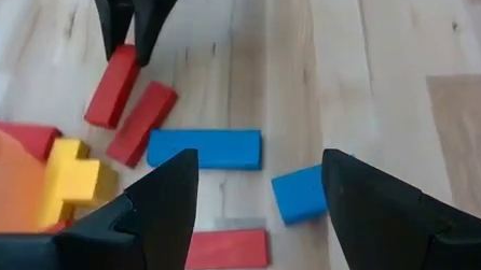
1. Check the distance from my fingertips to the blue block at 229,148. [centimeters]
16.3
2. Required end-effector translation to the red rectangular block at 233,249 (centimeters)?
left 0.9, down 11.9, forward 9.4
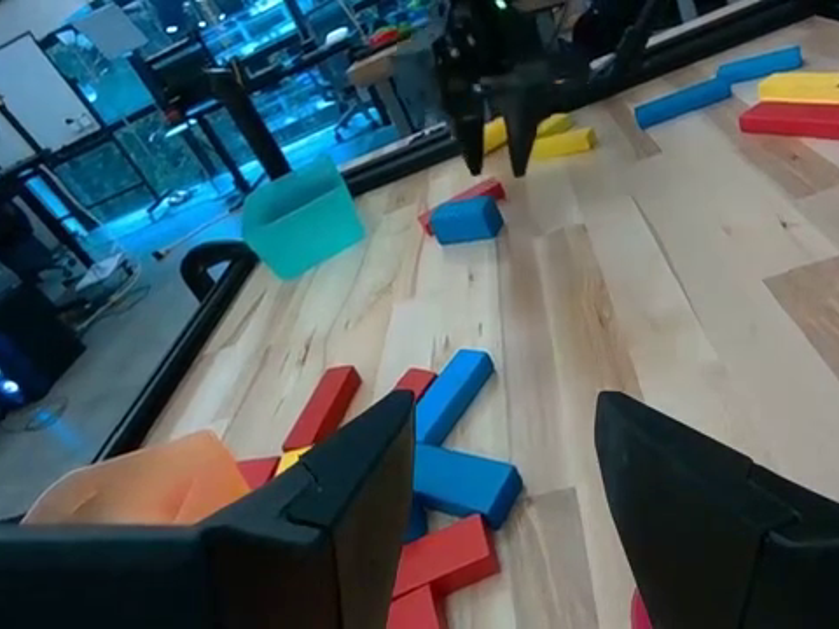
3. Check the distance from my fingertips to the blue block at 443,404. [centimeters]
23.4
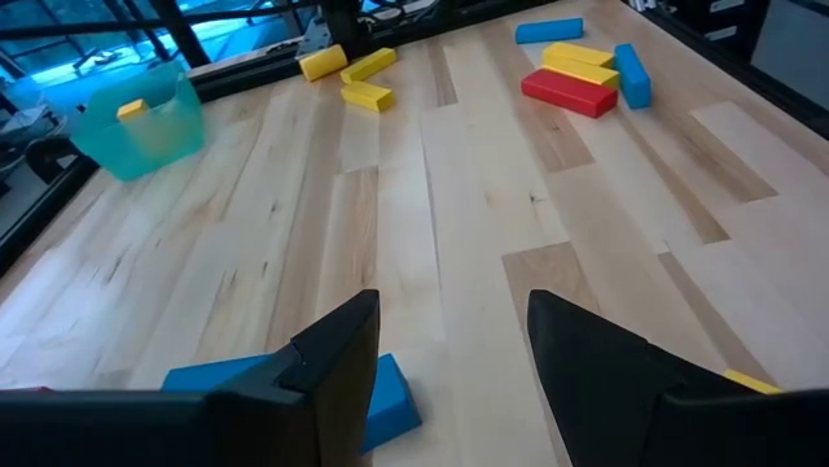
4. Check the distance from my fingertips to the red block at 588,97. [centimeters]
32.0
